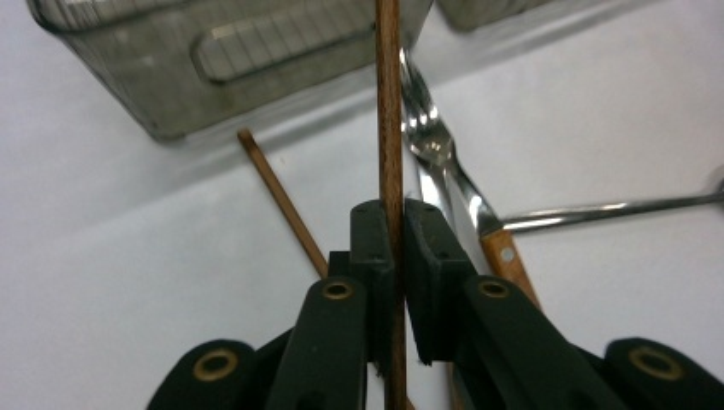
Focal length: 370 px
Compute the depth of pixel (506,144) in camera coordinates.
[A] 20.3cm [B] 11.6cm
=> A
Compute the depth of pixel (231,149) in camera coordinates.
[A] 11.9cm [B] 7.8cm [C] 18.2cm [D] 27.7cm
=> C
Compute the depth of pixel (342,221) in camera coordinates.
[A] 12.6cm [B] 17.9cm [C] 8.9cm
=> B
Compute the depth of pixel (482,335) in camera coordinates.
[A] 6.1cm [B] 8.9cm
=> A
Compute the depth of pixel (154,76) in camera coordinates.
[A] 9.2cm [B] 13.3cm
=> B
